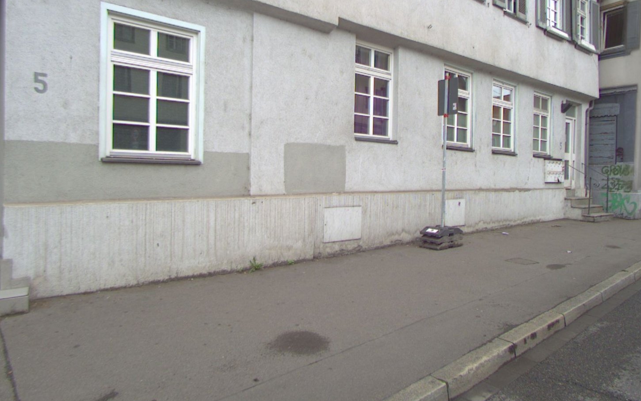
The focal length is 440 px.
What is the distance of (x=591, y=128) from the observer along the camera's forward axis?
47.0 feet

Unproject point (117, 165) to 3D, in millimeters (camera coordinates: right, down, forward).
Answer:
(-2297, -390, 4960)

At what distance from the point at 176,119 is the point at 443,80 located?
15.9ft

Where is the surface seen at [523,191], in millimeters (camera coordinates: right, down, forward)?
(5017, -221, 10893)

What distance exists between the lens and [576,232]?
9.72 meters

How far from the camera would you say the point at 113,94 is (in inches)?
195

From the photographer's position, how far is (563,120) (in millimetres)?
12414

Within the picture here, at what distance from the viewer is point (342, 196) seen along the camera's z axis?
23.0 ft

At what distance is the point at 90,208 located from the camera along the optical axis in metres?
4.66

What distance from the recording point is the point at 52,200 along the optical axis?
457cm

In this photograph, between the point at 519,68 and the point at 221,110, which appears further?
the point at 519,68

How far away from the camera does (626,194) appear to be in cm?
1355

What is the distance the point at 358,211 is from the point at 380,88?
7.84 feet

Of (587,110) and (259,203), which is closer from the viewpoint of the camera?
(259,203)

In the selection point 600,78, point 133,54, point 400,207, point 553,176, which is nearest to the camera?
point 133,54

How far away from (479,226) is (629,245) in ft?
8.89

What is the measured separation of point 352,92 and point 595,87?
390 inches

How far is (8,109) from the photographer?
4.30 metres

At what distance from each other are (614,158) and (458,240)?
919 centimetres

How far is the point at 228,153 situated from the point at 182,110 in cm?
77

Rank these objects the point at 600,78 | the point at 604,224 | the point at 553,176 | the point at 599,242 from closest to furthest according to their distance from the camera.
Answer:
the point at 599,242 → the point at 604,224 → the point at 553,176 → the point at 600,78

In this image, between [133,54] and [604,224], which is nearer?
[133,54]

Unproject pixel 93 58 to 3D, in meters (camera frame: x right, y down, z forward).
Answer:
(-2.48, -1.49, 4.71)
